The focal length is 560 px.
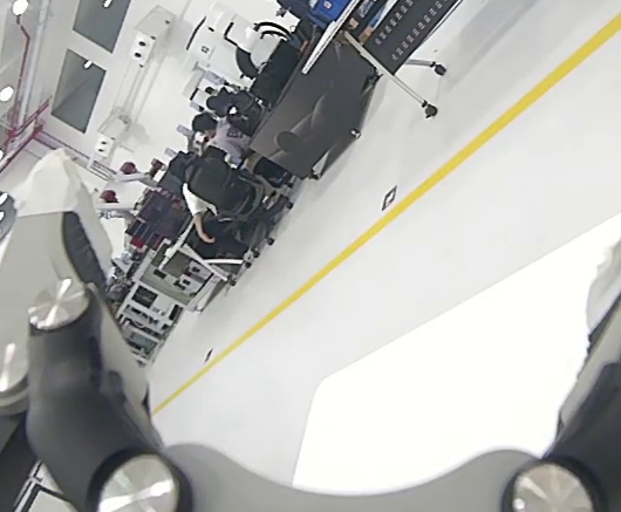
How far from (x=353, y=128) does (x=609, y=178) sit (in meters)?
3.122

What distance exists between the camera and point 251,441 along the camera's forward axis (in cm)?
329.0

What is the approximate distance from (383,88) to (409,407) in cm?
421.1

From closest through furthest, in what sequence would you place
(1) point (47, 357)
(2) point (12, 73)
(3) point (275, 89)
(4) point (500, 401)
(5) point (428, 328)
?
(1) point (47, 357) < (4) point (500, 401) < (5) point (428, 328) < (3) point (275, 89) < (2) point (12, 73)

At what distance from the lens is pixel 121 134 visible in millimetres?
6383

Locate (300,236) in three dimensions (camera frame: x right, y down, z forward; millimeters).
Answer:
(-14, -184, 4465)

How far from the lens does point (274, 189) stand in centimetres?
517.1

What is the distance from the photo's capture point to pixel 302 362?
10.300ft

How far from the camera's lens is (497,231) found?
6.614 feet

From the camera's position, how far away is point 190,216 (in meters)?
5.289

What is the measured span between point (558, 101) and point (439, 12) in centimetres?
101.7

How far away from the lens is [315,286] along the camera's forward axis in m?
3.543

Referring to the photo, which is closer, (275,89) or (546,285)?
(546,285)

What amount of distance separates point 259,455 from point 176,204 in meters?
2.796

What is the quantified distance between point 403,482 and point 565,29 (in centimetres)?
222.5

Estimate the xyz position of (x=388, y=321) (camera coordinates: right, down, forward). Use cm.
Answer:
(36.1, 25.4, 247.9)

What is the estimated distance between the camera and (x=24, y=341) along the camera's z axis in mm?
91

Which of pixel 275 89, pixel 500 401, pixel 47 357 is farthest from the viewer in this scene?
pixel 275 89

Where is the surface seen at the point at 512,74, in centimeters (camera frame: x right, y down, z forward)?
(98.2, -84.6, 248.0)

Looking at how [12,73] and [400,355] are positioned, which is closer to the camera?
[400,355]

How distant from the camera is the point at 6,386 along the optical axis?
89 mm

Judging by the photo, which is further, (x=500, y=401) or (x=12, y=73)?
(x=12, y=73)

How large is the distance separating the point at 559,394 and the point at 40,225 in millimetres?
483
